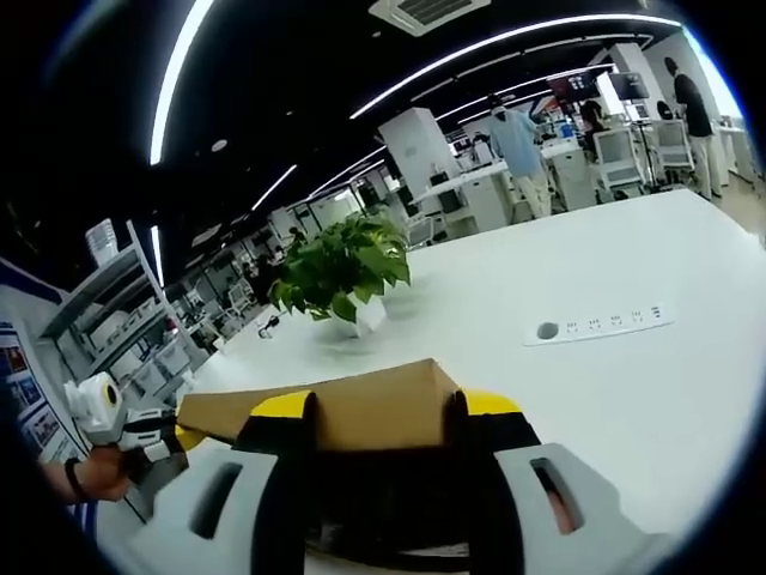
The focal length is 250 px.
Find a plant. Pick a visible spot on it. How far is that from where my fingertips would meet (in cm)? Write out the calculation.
Where the fingertips would meet: at (405, 385), depth ≈ 12.8 cm
Plant: at (357, 256), depth ≈ 53.1 cm
Ahead = object depth - fingertip depth = 53.1 - 12.8 = 40.3 cm
Right of the fingertips ≈ -6.9 cm
Down from the fingertips ≈ -11.0 cm
Distance = sqrt(ahead^2 + right^2 + down^2) = sqrt(40.3^2 + (-6.9)^2 + (-11.0)^2) = 42.3 cm
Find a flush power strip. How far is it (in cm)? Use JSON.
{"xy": [548, 332], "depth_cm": 35.1}
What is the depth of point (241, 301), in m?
4.772
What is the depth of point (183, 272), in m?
4.645
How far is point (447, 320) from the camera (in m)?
0.544
